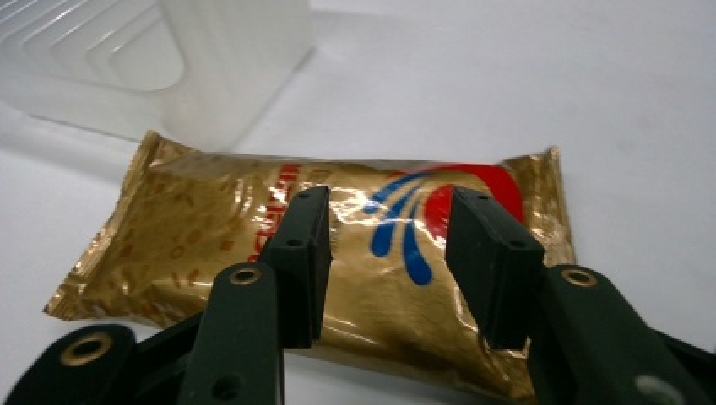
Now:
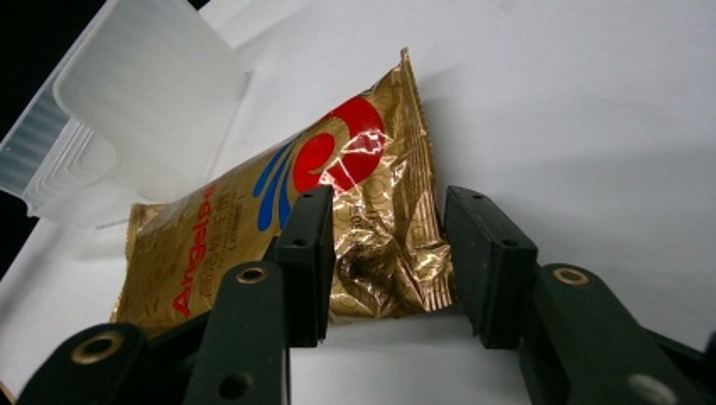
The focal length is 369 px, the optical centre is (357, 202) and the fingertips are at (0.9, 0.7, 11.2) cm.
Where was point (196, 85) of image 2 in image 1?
[272, 36]
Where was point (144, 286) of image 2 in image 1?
[166, 244]
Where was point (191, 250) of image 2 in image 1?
[254, 232]
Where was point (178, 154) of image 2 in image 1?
[226, 100]
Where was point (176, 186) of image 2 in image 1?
[208, 133]
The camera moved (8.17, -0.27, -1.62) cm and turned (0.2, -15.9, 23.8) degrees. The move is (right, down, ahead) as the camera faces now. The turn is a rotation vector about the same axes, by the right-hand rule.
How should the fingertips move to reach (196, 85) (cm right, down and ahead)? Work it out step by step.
In image 1: (272, 36)
Lens distortion: small
Without the rotation = (272, 36) rotated by (-0.2, 15.9, -23.8) degrees = (317, 71)
Disparity in x = 317 - 196 = 121 px
Pixels from centre = 317 - 357 = -40 px
Depth = (focal length * move right - pixels from centre * move ahead) / disparity = (369 * 8.17 - (-40) * (-1.62)) / 121 = (3014.73 - 64.8) / 121 = 2949.93 / 121 = 24.4 cm
Right of the camera = (x - centre x) * depth / focal length = (196 - 357) * 24.4 / 369 = -10.6 cm
Down from the camera = (y - centre y) * depth / focal length = (85 - 202) * 24.4 / 369 = -7.7 cm
From the fingertips = (right, down, depth) - fingertips = (-10.6, -7.7, 24.4) - (0.9, 0.7, 11.2) = (-11.5, -8.4, 13.2) cm
Would the fingertips close on that exact spot? no
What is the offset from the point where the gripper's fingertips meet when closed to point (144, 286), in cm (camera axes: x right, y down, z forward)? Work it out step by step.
In image 1: (166, 244)
Lens distortion: small
Without the rotation = (166, 244) rotated by (-0.2, 15.9, -23.8) degrees = (309, 289)
Disparity in x = 309 - 144 = 165 px
Pixels from centre = 309 - 357 = -48 px
Depth = (focal length * move right - pixels from centre * move ahead) / disparity = (369 * 8.17 - (-48) * (-1.62)) / 165 = (3014.73 - 77.76) / 165 = 2936.97 / 165 = 17.8 cm
Right of the camera = (x - centre x) * depth / focal length = (144 - 357) * 17.8 / 369 = -10.3 cm
Down from the camera = (y - centre y) * depth / focal length = (286 - 202) * 17.8 / 369 = 4.1 cm
From the fingertips = (right, down, depth) - fingertips = (-10.3, 4.1, 17.8) - (0.9, 0.7, 11.2) = (-11.2, 3.4, 6.6) cm
Would the fingertips close on that exact spot? no
